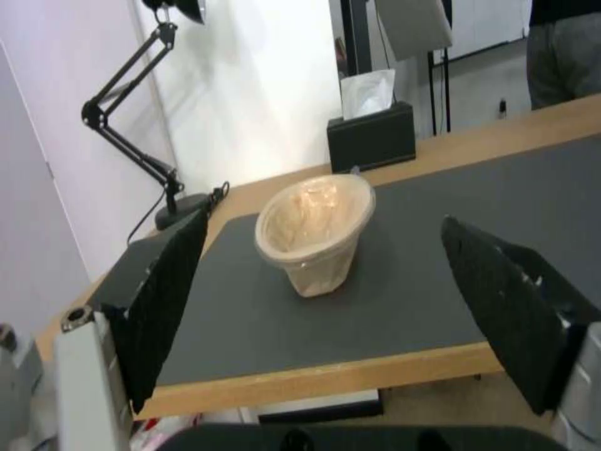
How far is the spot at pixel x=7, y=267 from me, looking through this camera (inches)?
32.9 in
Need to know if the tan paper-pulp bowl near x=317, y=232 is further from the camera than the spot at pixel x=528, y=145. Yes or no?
No
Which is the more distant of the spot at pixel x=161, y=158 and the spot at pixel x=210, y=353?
The spot at pixel x=161, y=158
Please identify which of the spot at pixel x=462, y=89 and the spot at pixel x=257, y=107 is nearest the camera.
The spot at pixel x=257, y=107
